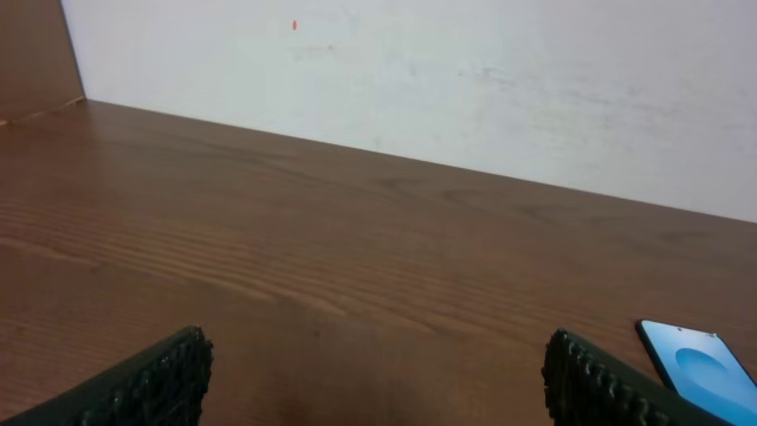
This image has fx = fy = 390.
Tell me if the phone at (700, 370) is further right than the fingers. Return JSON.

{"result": true}

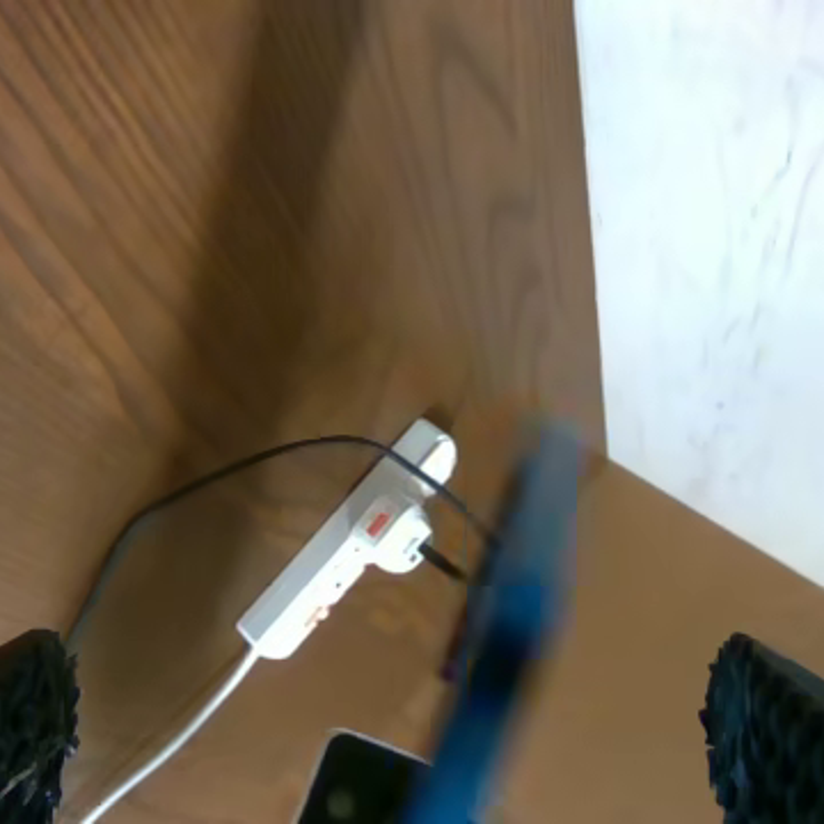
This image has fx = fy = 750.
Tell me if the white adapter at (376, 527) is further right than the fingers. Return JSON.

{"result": false}

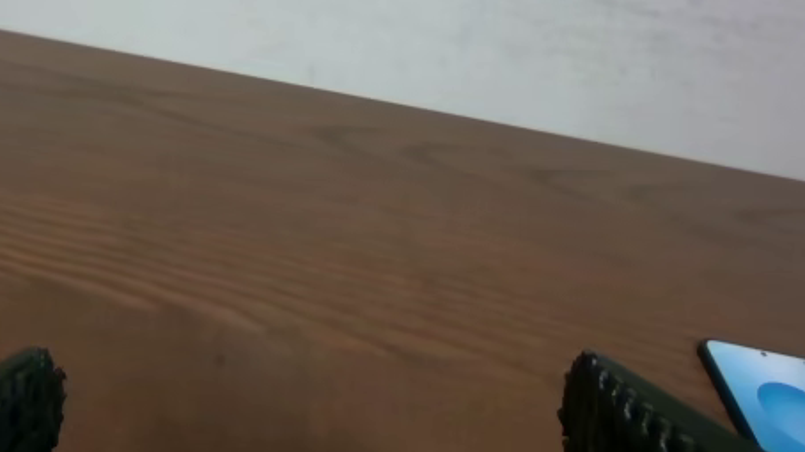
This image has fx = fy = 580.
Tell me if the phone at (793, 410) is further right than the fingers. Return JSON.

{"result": true}

